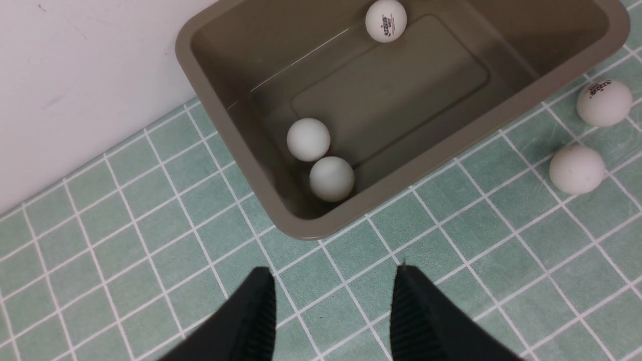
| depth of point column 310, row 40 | 46.2 cm. |
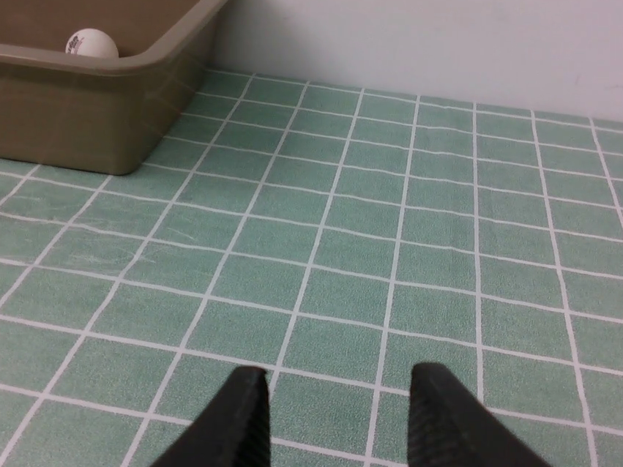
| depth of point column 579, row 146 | 52.1 cm. |
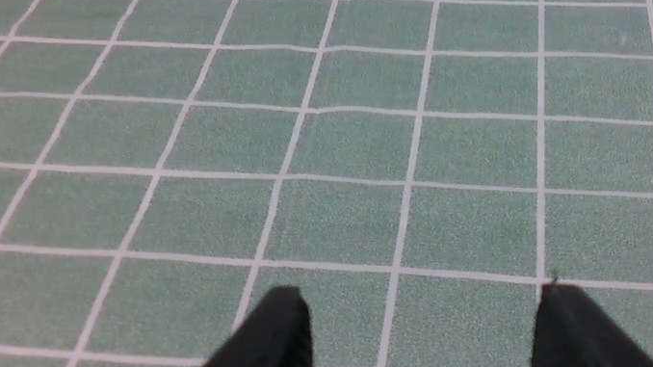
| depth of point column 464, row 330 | 27.0 cm. |
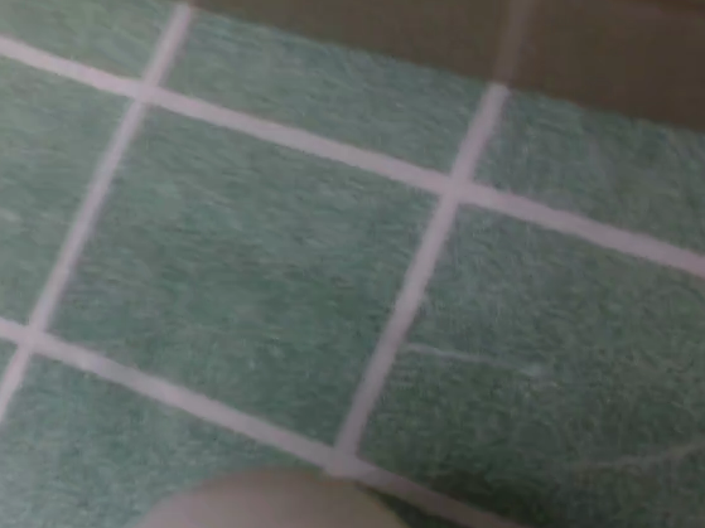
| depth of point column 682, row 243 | 15.5 cm. |
